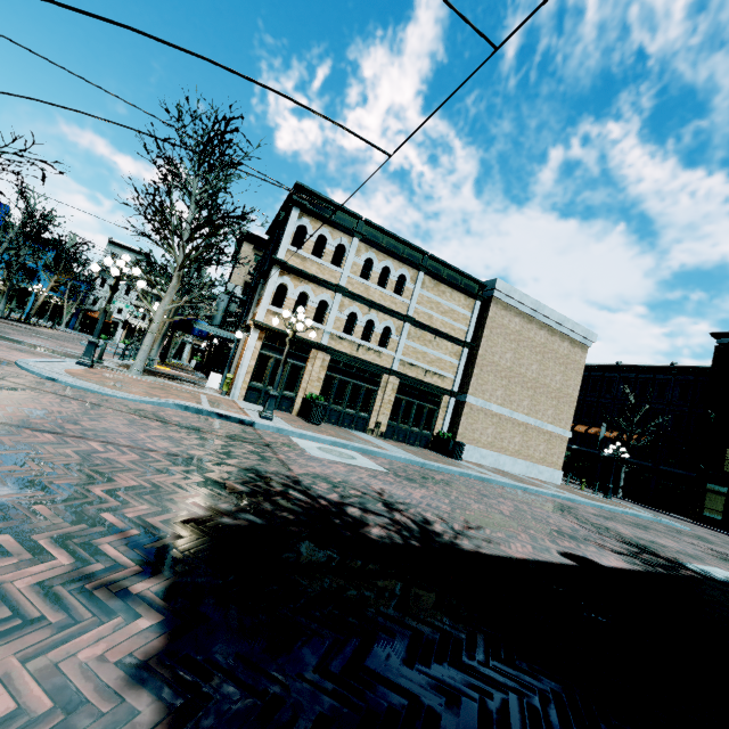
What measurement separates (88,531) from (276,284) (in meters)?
14.2

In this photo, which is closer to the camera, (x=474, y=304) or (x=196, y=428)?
(x=196, y=428)

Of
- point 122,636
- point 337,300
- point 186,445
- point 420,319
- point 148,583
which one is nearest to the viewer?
point 122,636

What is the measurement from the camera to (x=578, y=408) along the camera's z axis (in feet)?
140

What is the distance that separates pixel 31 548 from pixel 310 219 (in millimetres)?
16154

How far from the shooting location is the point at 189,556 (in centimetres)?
256

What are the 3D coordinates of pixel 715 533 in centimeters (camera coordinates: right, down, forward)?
(2187, 1053, 2269)

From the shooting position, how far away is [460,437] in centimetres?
2038

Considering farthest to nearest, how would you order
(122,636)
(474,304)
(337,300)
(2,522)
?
(474,304) > (337,300) > (2,522) > (122,636)

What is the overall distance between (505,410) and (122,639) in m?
22.1

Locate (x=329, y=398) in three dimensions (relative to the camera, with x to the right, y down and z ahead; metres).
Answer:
(-1.64, 1.58, 17.16)

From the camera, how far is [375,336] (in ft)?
58.7

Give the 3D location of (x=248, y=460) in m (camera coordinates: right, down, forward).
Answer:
(-1.86, 1.55, 5.87)

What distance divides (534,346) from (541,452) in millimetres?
6763

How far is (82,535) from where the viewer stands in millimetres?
2432

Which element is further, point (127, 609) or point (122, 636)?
point (127, 609)

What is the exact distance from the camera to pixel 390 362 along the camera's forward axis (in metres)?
18.3

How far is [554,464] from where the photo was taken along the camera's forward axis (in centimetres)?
2372

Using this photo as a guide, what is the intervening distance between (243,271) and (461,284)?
74.4ft

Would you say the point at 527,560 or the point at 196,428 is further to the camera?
the point at 196,428

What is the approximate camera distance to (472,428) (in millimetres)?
20719

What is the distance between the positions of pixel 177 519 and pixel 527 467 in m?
23.3

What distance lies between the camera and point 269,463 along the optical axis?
6141mm
